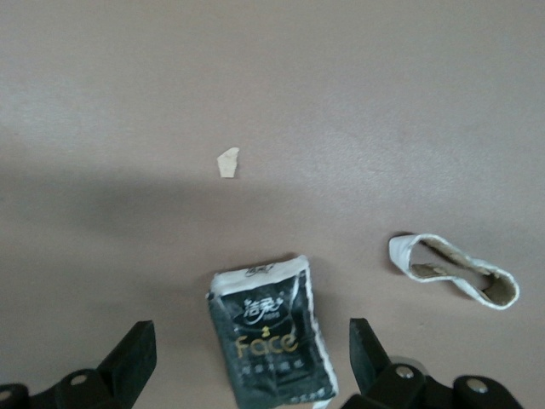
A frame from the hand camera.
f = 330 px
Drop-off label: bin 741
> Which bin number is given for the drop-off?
The drop-off is bin 741.
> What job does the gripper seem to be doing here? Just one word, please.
Cleanup
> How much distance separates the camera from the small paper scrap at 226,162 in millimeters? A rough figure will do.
188mm
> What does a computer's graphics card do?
It processes and produces the images shown on the screen.
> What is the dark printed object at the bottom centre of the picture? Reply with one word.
Packet
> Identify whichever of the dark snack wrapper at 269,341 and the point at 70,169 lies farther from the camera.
The point at 70,169
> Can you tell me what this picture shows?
Black gripper fingers reach in over a plain beige surface with a dark printed packet, a crumpled white loop and a small pale scrap on it.
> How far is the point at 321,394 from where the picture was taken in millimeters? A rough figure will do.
163mm
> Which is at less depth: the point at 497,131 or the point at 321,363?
The point at 321,363
